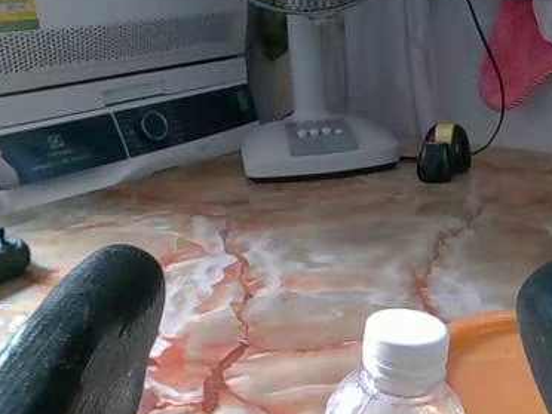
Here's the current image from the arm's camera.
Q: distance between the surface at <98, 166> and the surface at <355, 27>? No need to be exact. 51 centimeters
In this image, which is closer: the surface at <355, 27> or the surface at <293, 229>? The surface at <293, 229> sits closer.
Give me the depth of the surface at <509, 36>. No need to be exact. 94 centimeters or so.
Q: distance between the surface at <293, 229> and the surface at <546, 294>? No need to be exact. Looks like 59 centimeters.
